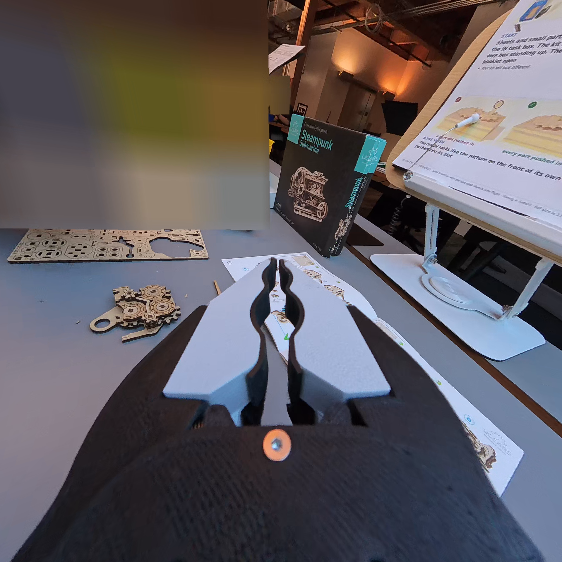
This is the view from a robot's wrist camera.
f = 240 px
### How far is the grey table at <61, 380> from where the picture was taken? (Unit: cm)
15.1 cm

### Based on this photo, what's the distance between point <386, 361> and the punched part sheet at <106, 246>? (Unit: cm)
30.9 cm

### How much distance separates the camera from point <165, 354>? (Unit: cm)
7.5 cm

### Length of the straight line joining point <17, 382> and the grey table at <61, 380>? (Unit: cm)
2.2 cm

### Is the gear sub-assembly at <138, 308> or point <311, 482> the nearer one?
Point <311, 482>

### how far between the gear sub-assembly at <138, 308> and point <152, 390>
(Unit: cm)
15.6 cm

### What's the distance from my viewpoint to the punched part sheet at <106, 246>? (Unit: cm)
26.8 cm

